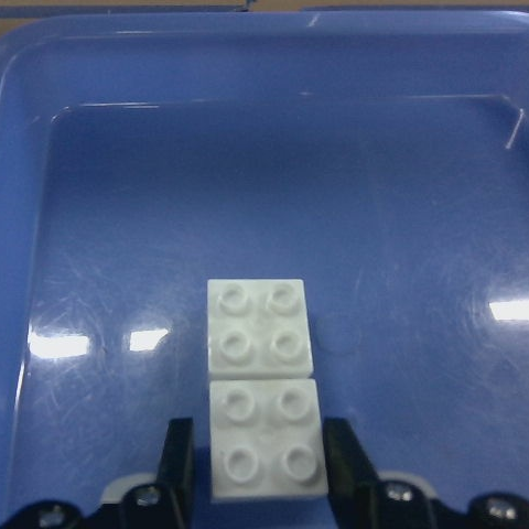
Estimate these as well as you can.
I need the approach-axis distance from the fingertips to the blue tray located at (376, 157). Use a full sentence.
The axial distance from the jaws to the blue tray located at (376, 157) is 7.1 centimeters.
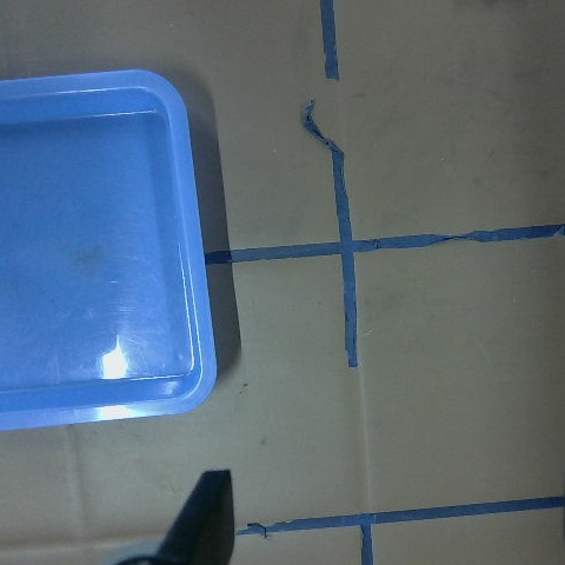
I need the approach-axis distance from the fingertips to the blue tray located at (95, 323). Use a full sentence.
The axial distance from the jaws to the blue tray located at (95, 323) is 28.6 centimeters.
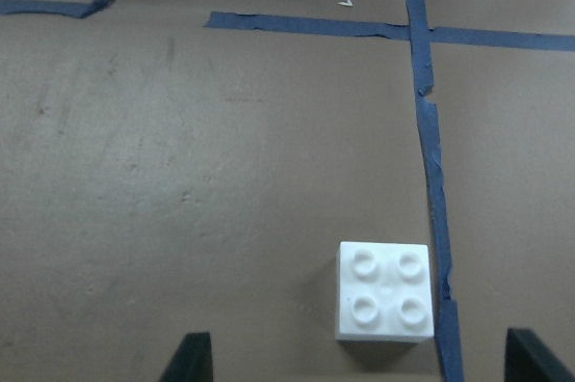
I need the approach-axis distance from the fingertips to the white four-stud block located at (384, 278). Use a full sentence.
The axial distance from the jaws to the white four-stud block located at (384, 278) is 0.9 centimeters.
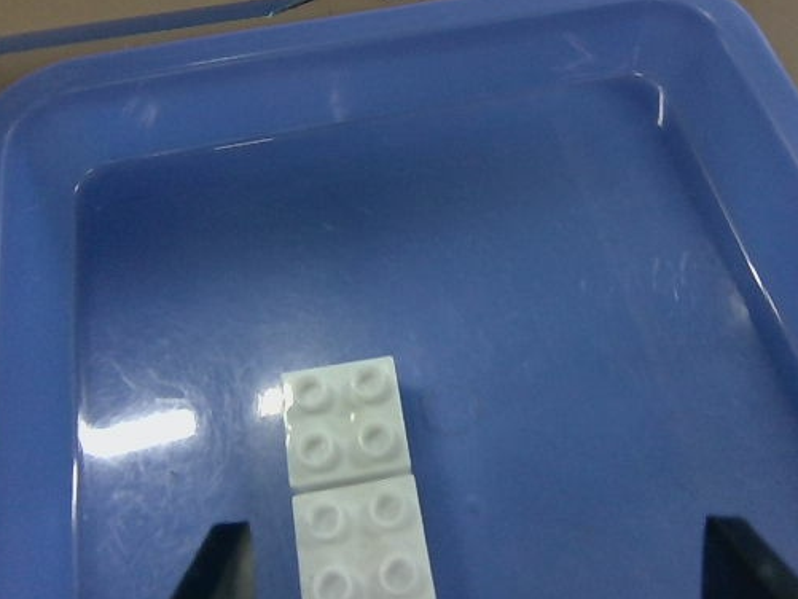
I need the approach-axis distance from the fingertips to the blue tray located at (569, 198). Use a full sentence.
The axial distance from the jaws to the blue tray located at (569, 198) is 10.2 centimeters.
